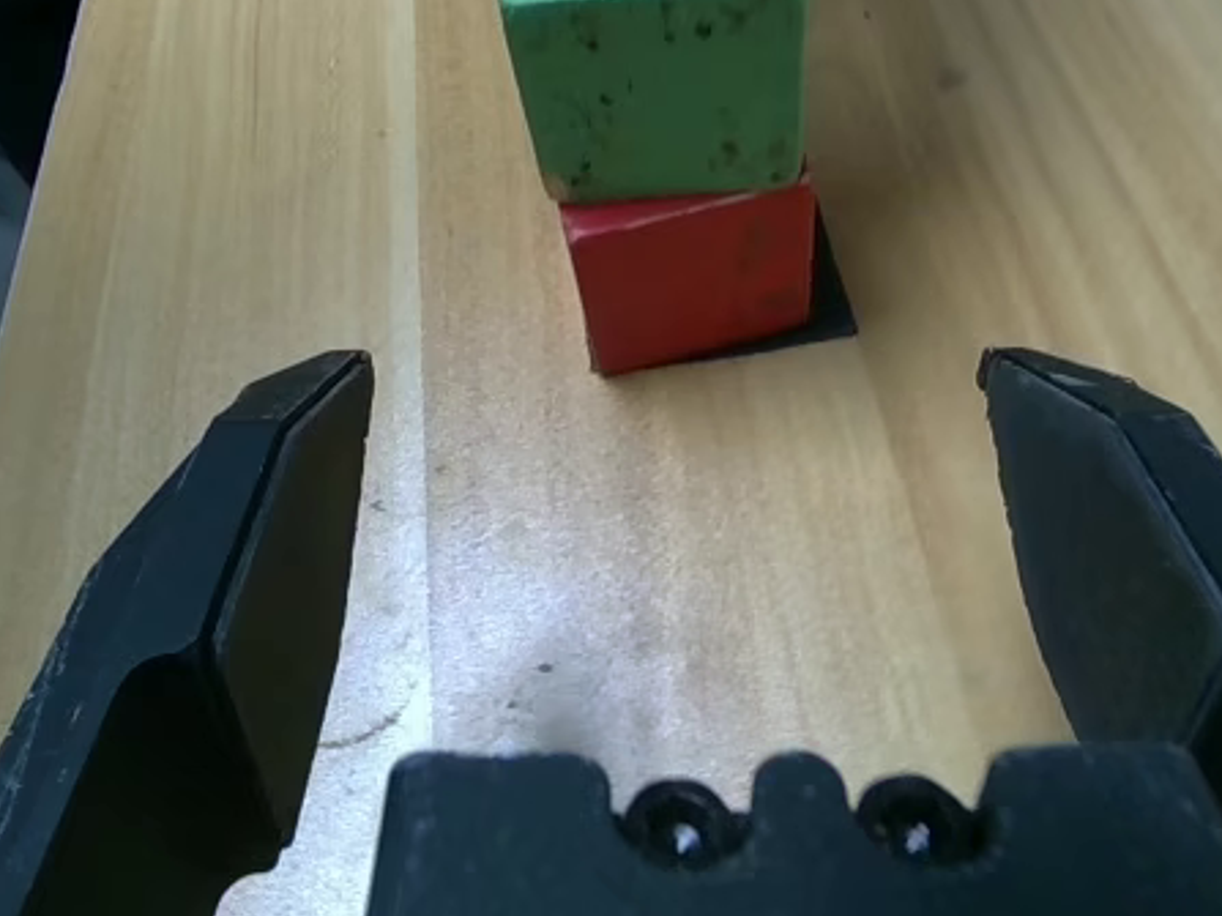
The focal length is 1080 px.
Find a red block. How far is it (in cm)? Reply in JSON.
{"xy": [684, 277], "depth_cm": 17.9}
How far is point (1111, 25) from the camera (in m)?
0.230
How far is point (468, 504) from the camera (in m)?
0.187
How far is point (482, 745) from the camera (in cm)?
16.3
